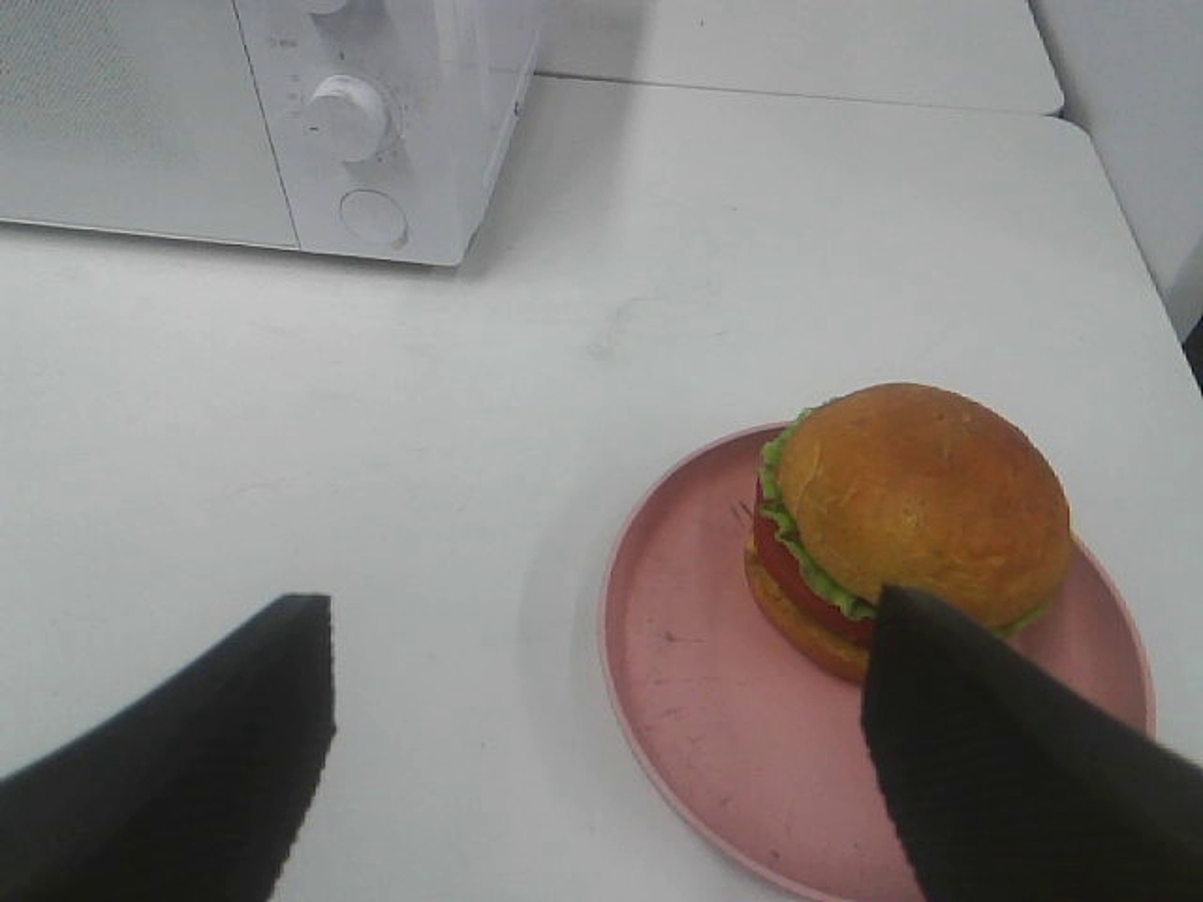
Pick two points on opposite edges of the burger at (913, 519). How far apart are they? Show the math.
True size ~ 12.2 cm
Endpoints: (747, 571), (1056, 476)
Size in pixels = sqrt((1056 - 747)**2 + (571 - 476)**2) = 323 px
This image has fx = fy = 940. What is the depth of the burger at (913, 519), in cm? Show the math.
Depth = focal length * true size / size in pixels = 940 * 12.2 / 323 = 35.5 cm
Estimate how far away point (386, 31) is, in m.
0.427
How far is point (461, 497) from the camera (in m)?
0.443
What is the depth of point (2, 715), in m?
0.369
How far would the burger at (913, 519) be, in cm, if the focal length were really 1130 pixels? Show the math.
Depth = focal length * true size / size in pixels = 1130 * 12.2 / 323 = 42.7 cm
